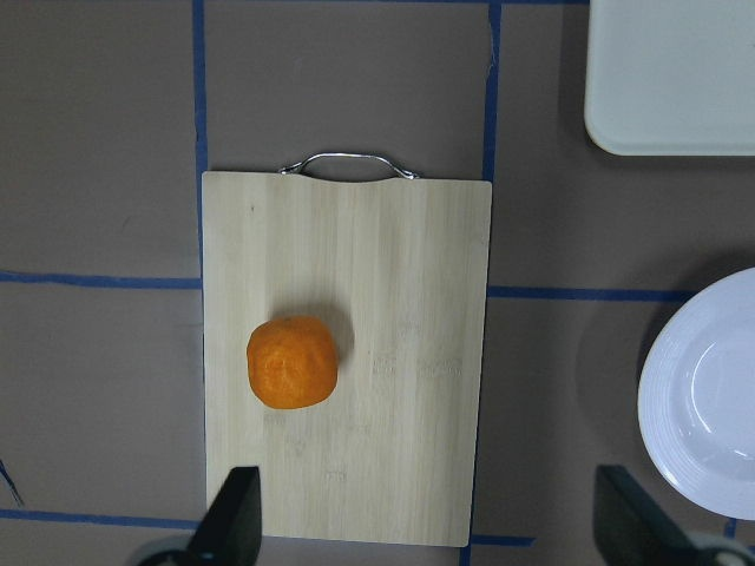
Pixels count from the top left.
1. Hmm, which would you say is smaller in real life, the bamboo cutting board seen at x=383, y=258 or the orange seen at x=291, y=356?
orange
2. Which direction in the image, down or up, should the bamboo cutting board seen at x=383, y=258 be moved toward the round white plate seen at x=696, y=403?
down
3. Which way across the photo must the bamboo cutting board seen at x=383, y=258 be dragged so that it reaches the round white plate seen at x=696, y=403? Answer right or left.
right
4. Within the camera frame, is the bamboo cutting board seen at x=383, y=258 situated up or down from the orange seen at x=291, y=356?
up
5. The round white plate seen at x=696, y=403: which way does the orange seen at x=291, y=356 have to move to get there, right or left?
right
